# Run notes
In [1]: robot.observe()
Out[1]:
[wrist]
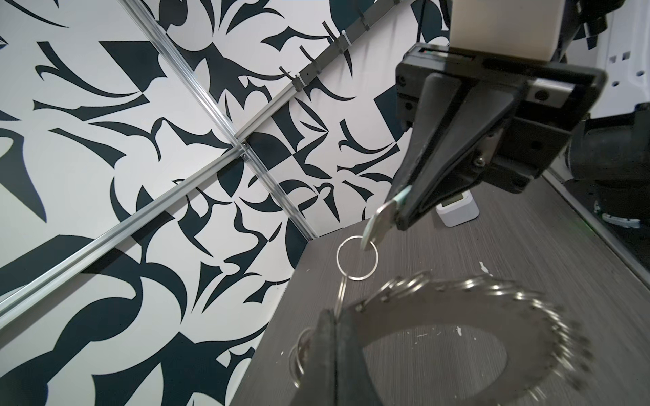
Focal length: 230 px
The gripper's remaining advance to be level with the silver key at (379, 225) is 32 mm.
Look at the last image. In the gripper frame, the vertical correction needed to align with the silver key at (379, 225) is 25 mm up.
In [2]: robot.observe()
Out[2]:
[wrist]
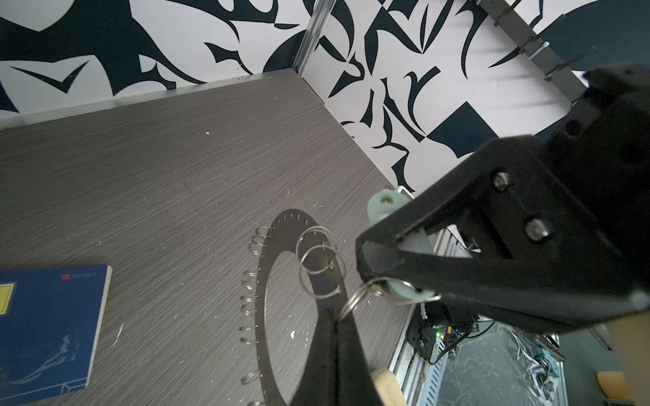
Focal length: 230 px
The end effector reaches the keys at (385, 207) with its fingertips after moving 26 mm right, 33 mm up and 33 mm forward.
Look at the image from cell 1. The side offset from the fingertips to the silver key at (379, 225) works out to 24 mm right.
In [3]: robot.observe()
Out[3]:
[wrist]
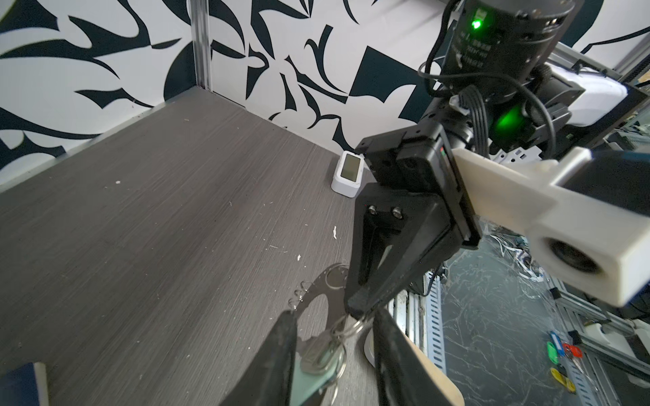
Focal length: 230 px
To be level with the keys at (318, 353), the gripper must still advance 10 mm.
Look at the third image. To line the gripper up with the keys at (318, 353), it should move 7 mm left and 35 mm down.
